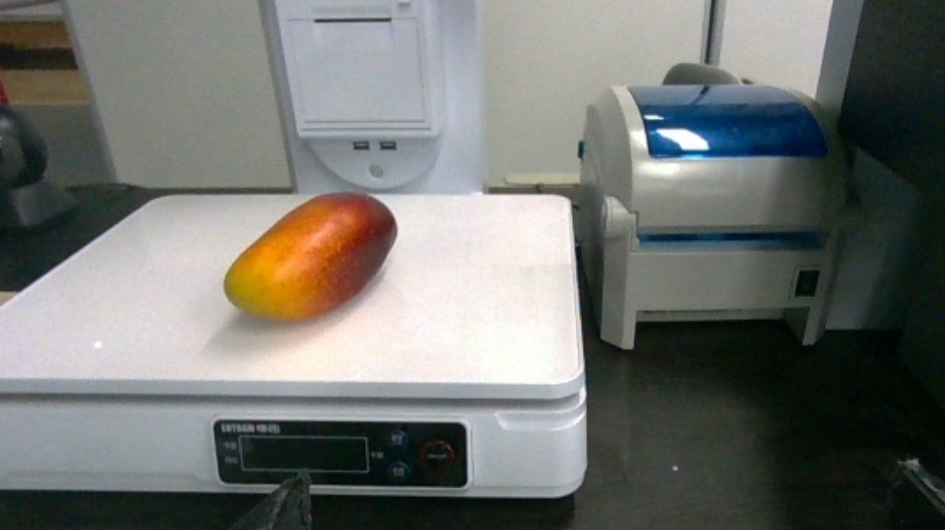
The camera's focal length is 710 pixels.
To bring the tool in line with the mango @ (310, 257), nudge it left.
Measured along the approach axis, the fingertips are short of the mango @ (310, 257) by 28.1 cm.
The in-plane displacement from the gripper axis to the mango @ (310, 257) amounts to 13.1 cm left and 8.6 cm down.
